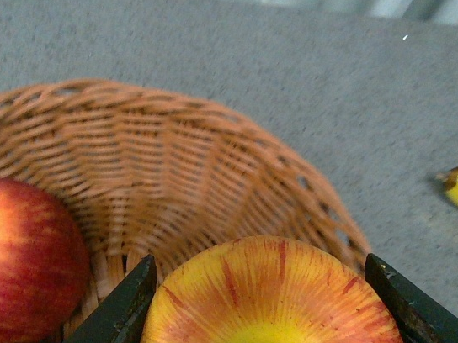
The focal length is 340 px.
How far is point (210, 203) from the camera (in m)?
0.19
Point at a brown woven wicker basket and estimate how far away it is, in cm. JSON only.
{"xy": [167, 175], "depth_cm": 18.9}
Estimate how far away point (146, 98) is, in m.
0.17
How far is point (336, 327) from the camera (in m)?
0.07
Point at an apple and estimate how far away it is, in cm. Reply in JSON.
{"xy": [260, 311], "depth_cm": 7.1}
